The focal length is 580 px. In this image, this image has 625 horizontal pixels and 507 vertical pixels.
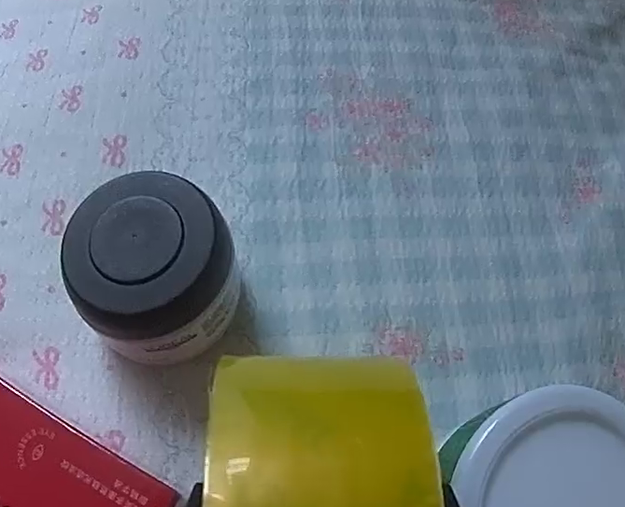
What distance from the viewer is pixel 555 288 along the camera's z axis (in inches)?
8.20

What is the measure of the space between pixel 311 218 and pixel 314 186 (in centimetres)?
1.4

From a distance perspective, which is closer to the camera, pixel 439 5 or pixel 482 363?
pixel 482 363

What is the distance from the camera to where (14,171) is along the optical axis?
0.730ft

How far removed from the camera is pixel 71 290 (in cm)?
15.9

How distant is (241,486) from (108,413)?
0.362 feet

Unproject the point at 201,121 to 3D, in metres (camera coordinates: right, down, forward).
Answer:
(-0.046, -0.057, 0.236)

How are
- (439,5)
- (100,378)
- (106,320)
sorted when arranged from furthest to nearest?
(439,5) → (100,378) → (106,320)

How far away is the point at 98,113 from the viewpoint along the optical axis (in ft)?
0.775

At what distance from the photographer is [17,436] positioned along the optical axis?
0.142m

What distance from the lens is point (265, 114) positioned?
0.239 metres

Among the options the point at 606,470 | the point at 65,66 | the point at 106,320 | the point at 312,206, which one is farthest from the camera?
the point at 65,66

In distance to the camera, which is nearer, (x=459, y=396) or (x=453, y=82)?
(x=459, y=396)

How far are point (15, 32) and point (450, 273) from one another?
25.0 cm

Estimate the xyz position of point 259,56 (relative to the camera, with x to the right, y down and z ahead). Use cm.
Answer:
(-2.4, -9.2, 25.3)

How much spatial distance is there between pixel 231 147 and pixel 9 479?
15.0 centimetres

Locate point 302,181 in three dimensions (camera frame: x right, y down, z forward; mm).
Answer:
(-4, -28, 225)

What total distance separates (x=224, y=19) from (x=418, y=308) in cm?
16.9

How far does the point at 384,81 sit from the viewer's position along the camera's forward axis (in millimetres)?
250

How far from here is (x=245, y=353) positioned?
195 mm

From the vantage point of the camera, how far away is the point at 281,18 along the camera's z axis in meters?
0.266

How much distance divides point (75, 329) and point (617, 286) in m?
0.211

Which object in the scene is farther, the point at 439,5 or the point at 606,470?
the point at 439,5
